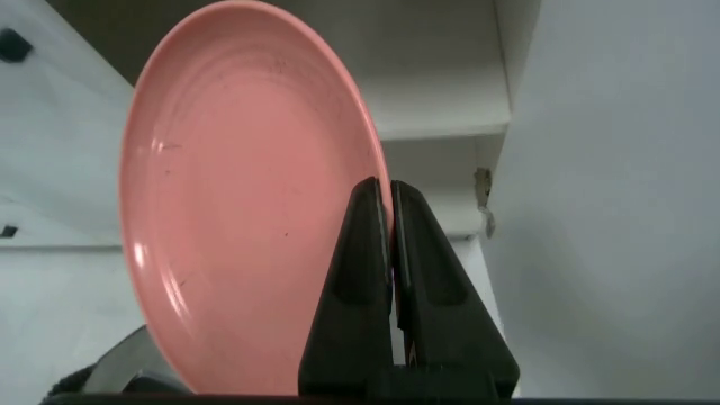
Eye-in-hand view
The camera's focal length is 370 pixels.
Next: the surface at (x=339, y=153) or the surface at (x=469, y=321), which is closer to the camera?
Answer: the surface at (x=469, y=321)
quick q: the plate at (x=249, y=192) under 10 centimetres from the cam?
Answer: no
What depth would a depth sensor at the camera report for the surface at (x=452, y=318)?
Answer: 7.5 centimetres
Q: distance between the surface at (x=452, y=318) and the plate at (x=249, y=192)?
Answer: 11.9 centimetres
